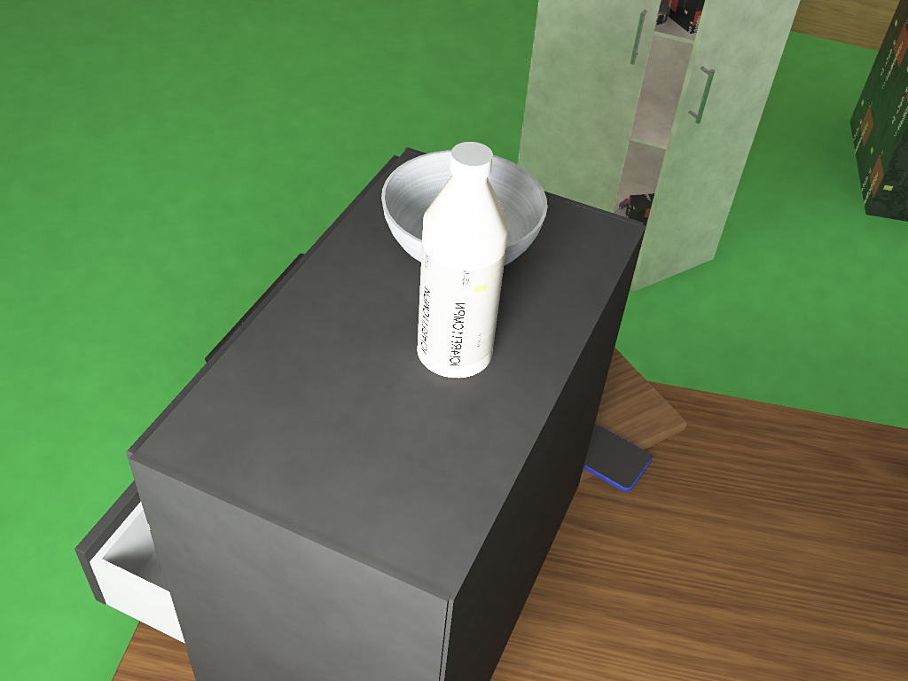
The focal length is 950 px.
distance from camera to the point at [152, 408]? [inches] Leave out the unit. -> 84.8
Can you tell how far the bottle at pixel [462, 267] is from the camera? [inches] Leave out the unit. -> 28.2
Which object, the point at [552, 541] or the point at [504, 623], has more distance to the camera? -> point at [552, 541]
